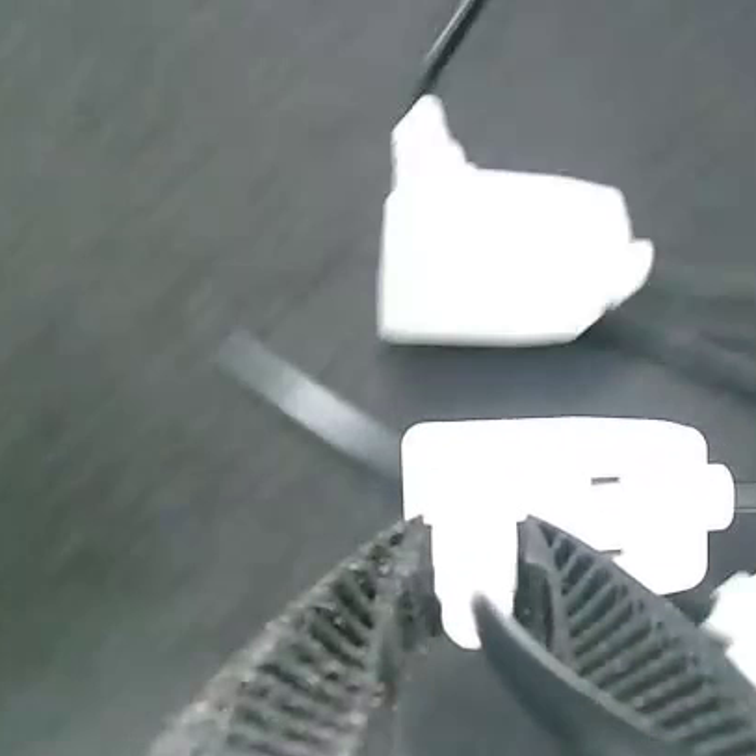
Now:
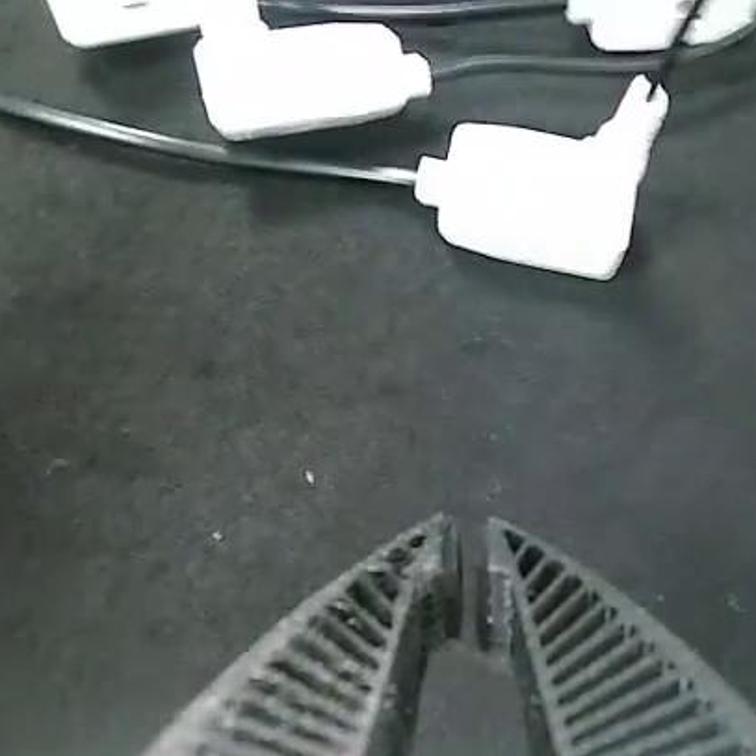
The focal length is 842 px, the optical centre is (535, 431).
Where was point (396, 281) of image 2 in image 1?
hidden
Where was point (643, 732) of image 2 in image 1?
on the gripper
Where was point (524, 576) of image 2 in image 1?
on the gripper
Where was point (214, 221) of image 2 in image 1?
hidden
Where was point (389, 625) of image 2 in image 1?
on the gripper
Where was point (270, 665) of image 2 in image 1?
on the gripper
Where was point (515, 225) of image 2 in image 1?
out of view
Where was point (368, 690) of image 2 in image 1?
on the gripper
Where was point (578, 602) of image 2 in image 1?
on the gripper
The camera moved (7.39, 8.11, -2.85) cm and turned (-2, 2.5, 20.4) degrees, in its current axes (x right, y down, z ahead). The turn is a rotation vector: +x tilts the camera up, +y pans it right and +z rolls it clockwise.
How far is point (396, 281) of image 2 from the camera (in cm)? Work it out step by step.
Same point in image 1: hidden, so can't triangulate
Depth ~ 22.5 cm
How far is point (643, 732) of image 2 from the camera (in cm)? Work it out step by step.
Same point in image 1: it moves with the camera, so can't triangulate
Depth ~ 9.0 cm
